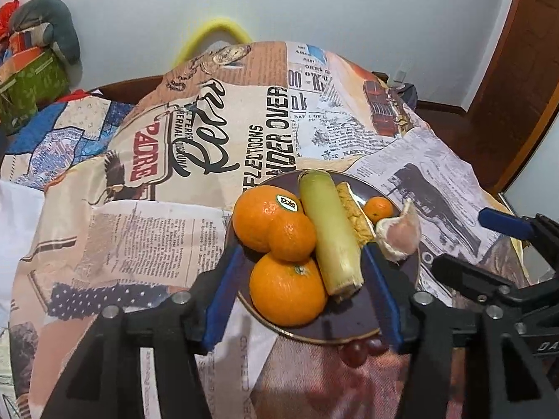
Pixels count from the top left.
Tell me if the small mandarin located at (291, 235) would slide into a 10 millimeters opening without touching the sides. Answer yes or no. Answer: No
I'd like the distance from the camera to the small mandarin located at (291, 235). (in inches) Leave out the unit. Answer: 6.8
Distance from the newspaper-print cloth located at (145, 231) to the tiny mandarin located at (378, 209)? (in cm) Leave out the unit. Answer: 23.8
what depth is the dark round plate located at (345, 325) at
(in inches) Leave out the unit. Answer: 7.6
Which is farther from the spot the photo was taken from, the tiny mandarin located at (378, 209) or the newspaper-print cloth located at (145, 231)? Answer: tiny mandarin
